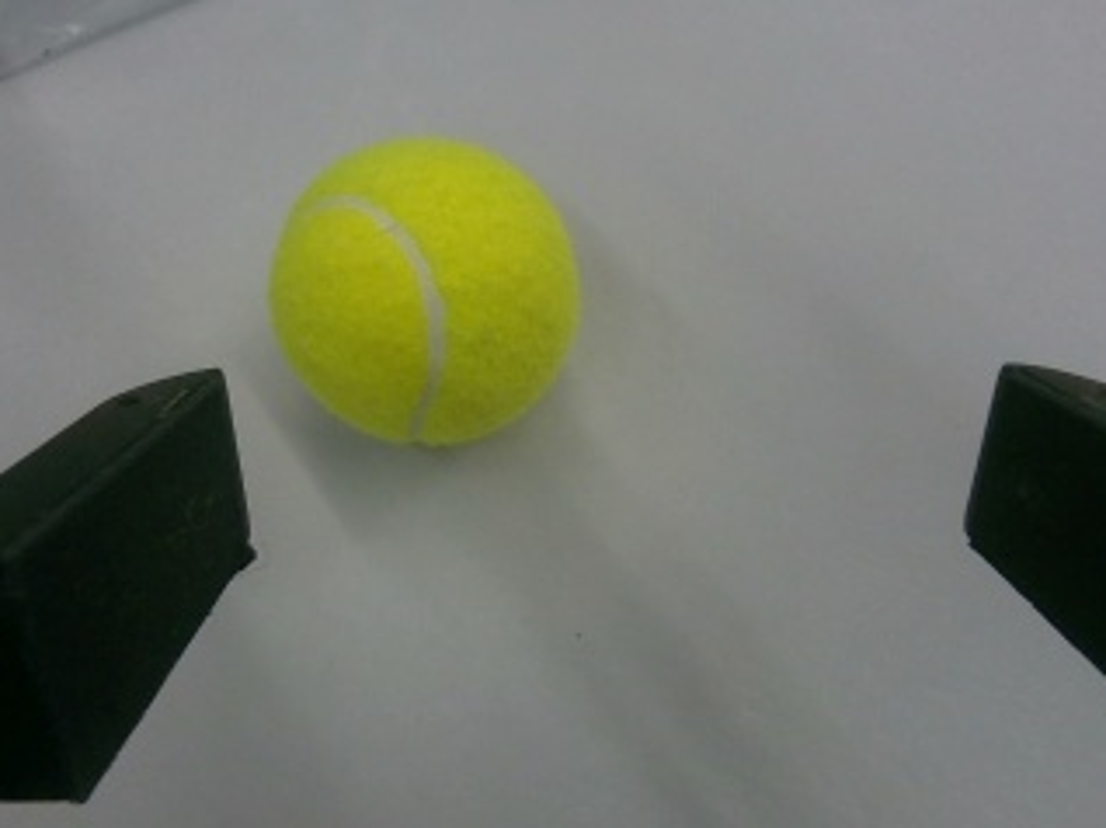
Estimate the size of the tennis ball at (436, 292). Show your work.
True span ≈ 6.2 cm
Edges: (269, 292), (579, 292)
Apparent span = 579 − 269 = 310 px
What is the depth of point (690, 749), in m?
0.162
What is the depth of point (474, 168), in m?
0.148
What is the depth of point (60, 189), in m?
0.221
